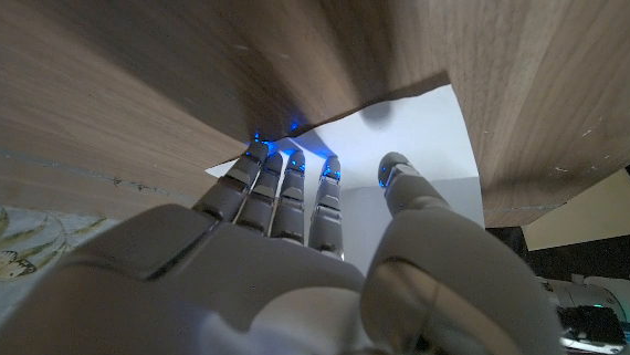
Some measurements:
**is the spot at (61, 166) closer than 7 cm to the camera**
no

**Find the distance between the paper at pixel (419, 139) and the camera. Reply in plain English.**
14.4 cm or so.

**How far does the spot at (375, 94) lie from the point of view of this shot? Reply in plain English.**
I'd estimate 11.1 cm.

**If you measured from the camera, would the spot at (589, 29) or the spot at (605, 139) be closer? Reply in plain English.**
The closer one is the spot at (589, 29).

